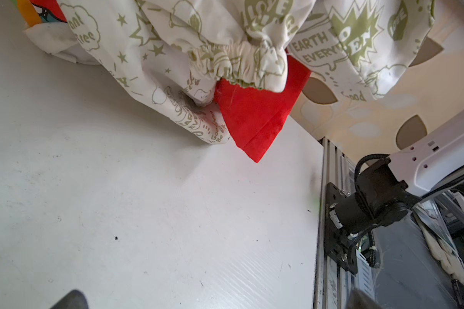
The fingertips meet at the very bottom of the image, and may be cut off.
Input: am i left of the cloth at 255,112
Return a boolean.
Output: true
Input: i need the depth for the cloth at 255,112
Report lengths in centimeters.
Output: 33.3
